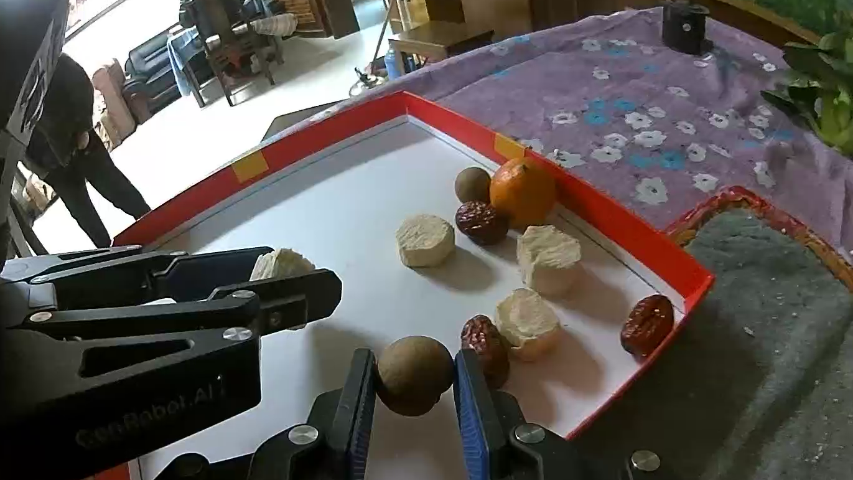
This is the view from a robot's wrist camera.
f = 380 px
Quick check: how far is the pale peeled chunk at (547, 253) from the orange at (522, 188)?

35 millimeters.

What's the actual width across the orange at (522, 188)?

32 millimeters.

At what distance from the camera does the orange at (522, 188) appear?

171 millimeters.

